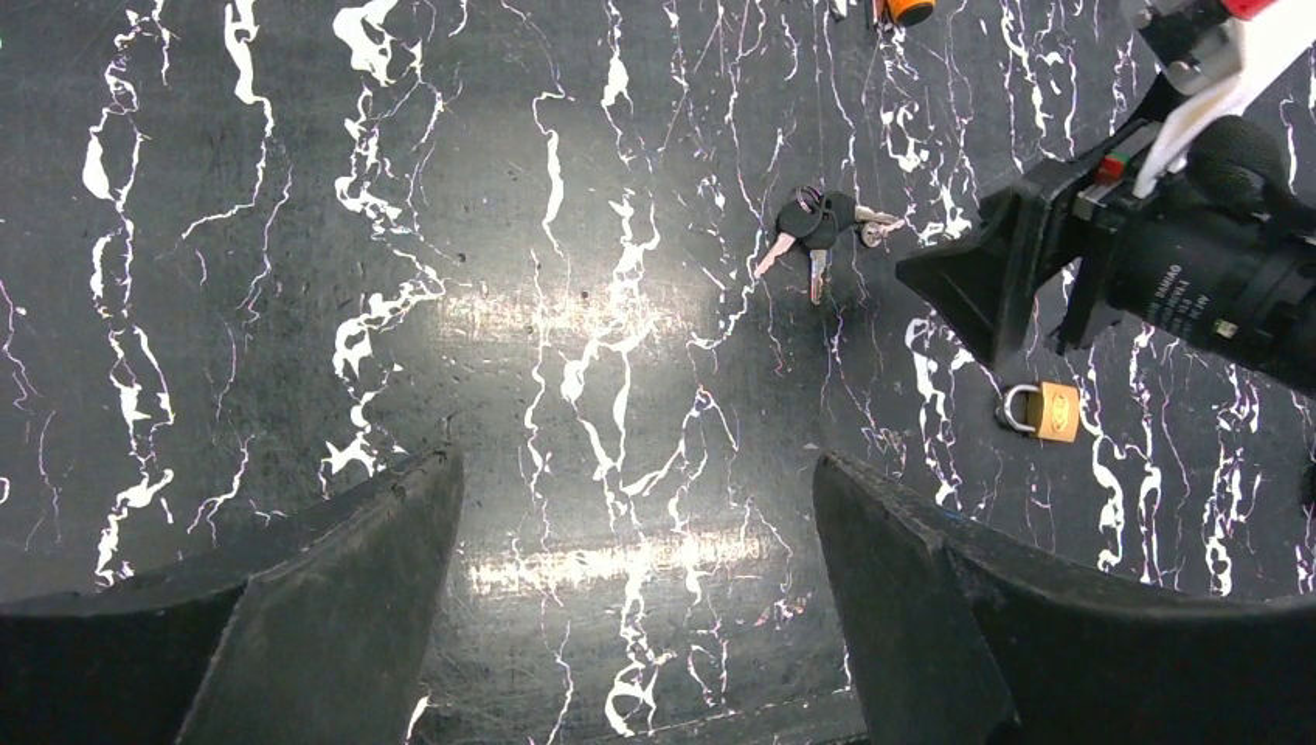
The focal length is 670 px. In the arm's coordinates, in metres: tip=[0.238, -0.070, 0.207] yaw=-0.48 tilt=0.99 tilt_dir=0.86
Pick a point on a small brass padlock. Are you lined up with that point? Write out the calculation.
Small brass padlock: at (1052, 399)
Where the gripper would land if it went straight down: (512, 441)
Gap right in the image ≈ 0.340 m
Gap up in the image ≈ 0.024 m
Image right, in the arm's axes = (cos(yaw), sin(yaw)) = (cos(-0.48), sin(-0.48)) = (0.887, -0.462)
Image up, in the arm's axes = (-sin(yaw), cos(yaw)) = (0.462, 0.887)
Move = gap right × image right + gap up × image up = 0.340 × (0.887, -0.462) + 0.024 × (0.462, 0.887) = (0.313, -0.136) m
Goal = tip + move = (0.238, -0.070) + (0.313, -0.136) = (0.551, -0.206) m
Length of the move = √(0.313² + (-0.136)²) = 0.341 m
Lined up (within 0.02 m)? 0.341 ≥ 0.02, so no
